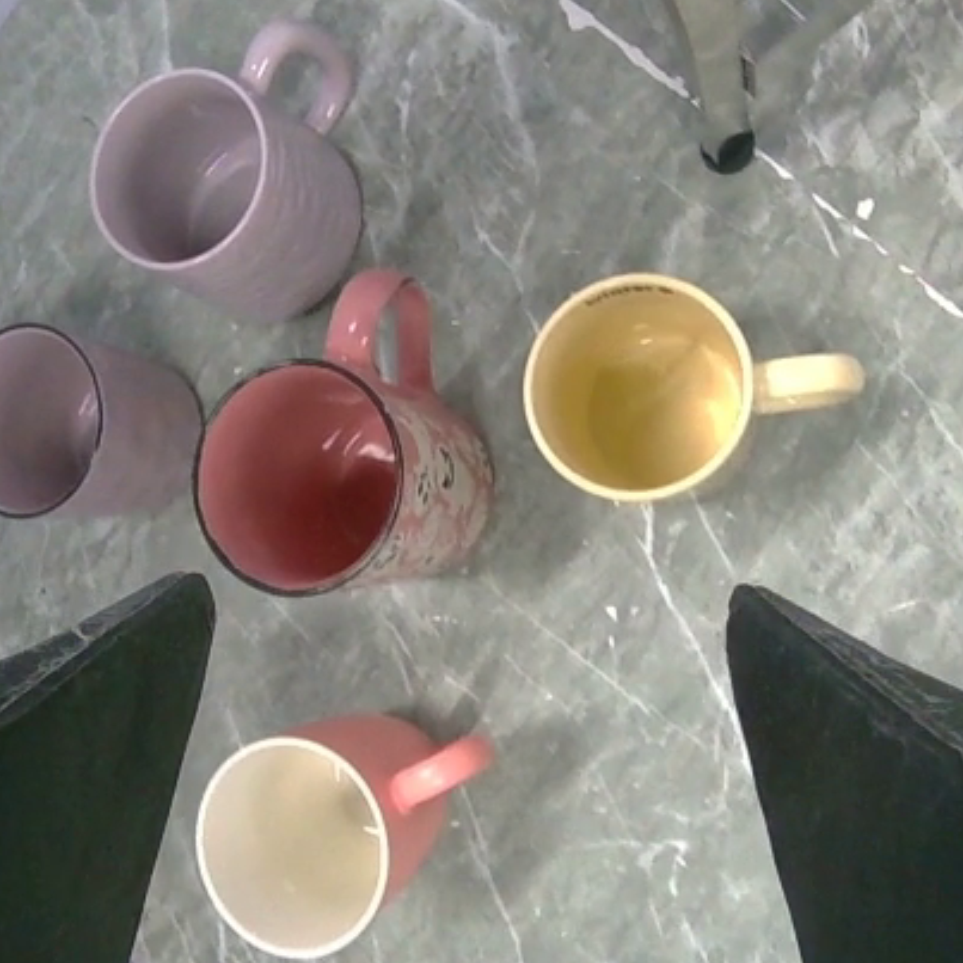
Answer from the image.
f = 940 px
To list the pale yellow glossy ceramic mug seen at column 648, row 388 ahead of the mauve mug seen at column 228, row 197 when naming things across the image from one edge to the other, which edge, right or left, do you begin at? right
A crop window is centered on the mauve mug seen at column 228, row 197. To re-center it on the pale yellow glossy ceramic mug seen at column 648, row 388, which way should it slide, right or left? right
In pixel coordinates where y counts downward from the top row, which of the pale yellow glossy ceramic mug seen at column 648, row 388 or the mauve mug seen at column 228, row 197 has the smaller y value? the mauve mug
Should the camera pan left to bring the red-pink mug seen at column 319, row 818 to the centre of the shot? yes
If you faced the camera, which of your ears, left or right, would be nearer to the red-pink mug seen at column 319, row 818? right
